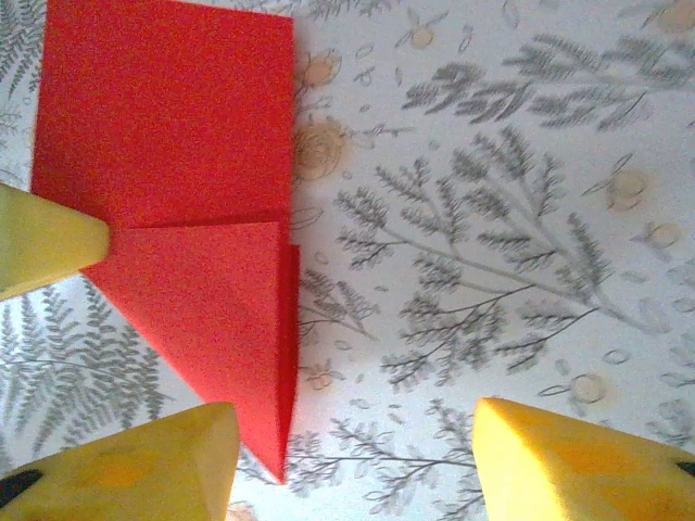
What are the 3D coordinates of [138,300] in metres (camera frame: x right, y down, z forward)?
(-0.083, 0.016, 0.165)

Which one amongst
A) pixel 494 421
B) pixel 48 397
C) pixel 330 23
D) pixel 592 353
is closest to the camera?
pixel 494 421

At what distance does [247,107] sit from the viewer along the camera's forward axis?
186mm

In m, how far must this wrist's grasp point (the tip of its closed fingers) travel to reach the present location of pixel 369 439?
0.075

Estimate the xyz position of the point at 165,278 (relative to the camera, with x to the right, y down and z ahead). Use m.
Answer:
(-0.072, 0.007, 0.165)

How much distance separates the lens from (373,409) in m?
0.162

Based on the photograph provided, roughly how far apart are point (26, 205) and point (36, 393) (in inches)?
5.79

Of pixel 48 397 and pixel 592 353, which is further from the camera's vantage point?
pixel 48 397

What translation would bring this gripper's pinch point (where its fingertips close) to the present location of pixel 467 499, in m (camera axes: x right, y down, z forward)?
(0.039, 0.047, 0.051)

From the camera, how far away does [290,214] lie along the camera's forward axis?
0.607 feet

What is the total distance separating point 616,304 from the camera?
0.450 feet

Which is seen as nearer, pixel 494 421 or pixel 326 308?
pixel 494 421

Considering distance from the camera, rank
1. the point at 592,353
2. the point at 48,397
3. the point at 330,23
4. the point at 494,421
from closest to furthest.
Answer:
the point at 494,421, the point at 592,353, the point at 330,23, the point at 48,397

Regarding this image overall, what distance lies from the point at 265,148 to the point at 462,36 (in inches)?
3.67

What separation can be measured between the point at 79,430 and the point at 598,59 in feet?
0.938

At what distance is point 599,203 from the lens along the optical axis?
0.143 m

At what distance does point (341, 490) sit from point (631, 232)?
0.455ft

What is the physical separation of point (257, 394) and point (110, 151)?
117 mm

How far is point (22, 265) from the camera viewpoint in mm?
137

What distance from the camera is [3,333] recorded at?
24.9 cm

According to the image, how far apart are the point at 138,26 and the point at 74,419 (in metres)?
0.196

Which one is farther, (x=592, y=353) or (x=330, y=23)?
(x=330, y=23)

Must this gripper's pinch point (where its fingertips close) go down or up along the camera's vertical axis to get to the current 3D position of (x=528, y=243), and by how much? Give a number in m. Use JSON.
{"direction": "up", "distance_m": 0.041}

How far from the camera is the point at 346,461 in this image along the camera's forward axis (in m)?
0.162

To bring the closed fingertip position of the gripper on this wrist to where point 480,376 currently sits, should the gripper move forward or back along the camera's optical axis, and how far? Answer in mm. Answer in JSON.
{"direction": "forward", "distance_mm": 56}

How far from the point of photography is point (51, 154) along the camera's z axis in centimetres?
17.2

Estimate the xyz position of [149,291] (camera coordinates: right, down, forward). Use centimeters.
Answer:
(-7.9, 1.2, 16.5)
